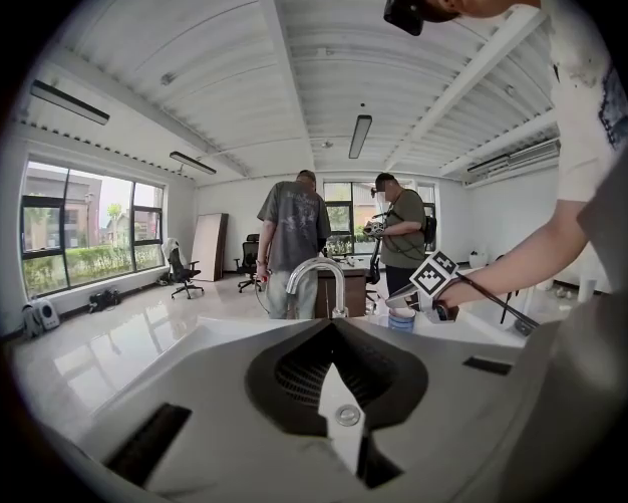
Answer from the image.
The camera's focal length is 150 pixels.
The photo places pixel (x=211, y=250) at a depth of 327cm.
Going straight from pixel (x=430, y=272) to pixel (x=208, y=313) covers 245cm.
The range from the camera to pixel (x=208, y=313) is 180cm.
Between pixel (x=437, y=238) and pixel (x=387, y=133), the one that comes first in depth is pixel (x=387, y=133).
